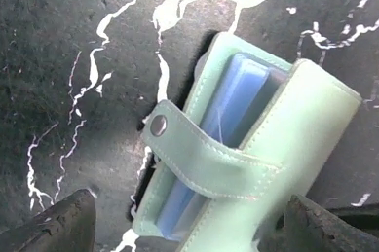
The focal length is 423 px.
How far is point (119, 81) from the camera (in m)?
0.18
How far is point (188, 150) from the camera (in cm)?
16.3
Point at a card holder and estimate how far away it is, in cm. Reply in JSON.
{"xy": [248, 156], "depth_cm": 16.8}
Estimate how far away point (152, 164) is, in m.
0.20
